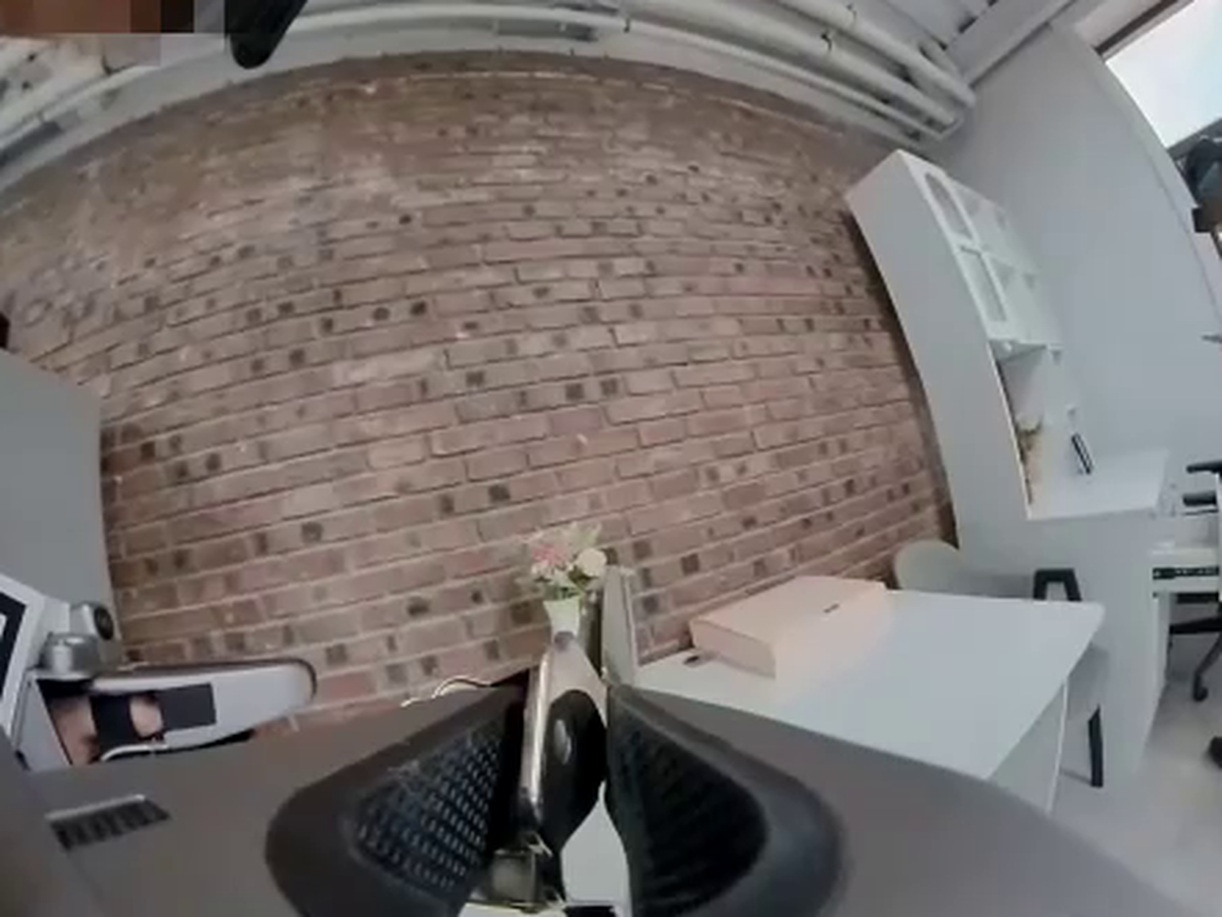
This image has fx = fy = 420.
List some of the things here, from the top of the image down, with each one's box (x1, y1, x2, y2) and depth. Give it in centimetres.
flower bouquet: [526, 526, 610, 634], 63.3 cm
beige cardboard box: [690, 576, 887, 679], 64.5 cm

